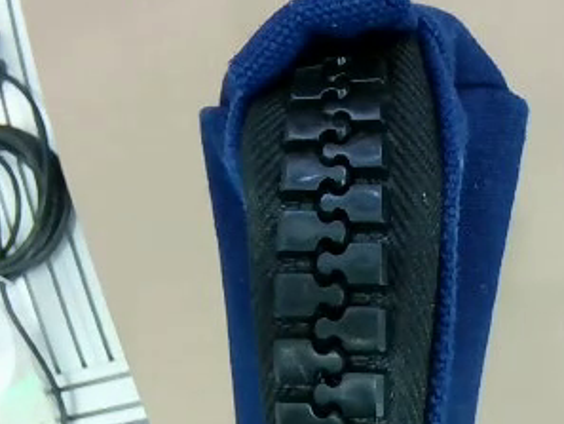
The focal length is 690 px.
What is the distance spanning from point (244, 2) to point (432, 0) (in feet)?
0.373

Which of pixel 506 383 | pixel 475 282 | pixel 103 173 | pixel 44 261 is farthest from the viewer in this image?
pixel 44 261

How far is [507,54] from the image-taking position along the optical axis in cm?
38.5

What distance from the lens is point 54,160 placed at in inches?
22.92

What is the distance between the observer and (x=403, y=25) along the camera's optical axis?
89 mm

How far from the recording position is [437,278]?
0.083 m

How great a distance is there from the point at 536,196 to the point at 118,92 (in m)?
0.270

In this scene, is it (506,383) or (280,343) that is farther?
(506,383)

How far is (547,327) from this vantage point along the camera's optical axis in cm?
39.7

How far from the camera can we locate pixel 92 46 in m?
0.439

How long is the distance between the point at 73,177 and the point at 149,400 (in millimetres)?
159

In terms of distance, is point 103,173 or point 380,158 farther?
point 103,173

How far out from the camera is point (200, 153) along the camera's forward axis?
0.431 m

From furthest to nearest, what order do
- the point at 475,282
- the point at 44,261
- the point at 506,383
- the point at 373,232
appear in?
1. the point at 44,261
2. the point at 506,383
3. the point at 475,282
4. the point at 373,232

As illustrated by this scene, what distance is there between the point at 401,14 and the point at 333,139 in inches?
0.86

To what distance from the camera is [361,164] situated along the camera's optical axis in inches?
3.09

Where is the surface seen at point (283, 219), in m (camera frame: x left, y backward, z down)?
(0.000, -0.080, 0.001)

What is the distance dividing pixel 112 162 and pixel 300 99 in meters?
0.378

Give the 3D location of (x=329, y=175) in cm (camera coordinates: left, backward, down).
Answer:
(-0.5, -7.9, -0.4)

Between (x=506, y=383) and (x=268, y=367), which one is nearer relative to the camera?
(x=268, y=367)

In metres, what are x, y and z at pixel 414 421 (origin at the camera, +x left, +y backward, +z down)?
(-0.016, -0.079, 0.025)

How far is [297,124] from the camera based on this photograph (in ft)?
0.270

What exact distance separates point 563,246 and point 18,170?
1.498 feet
